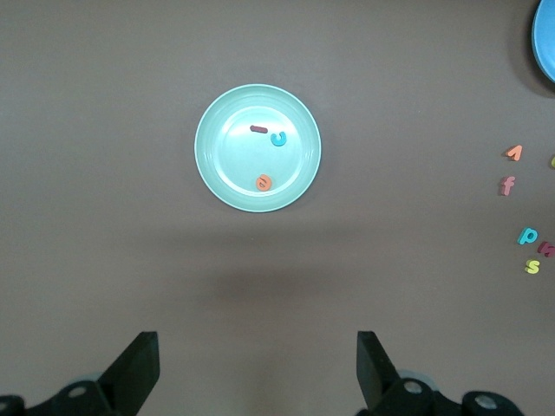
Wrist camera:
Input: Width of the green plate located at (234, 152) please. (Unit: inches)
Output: around 7.7 inches
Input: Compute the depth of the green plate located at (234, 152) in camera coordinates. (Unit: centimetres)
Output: around 54.2 centimetres
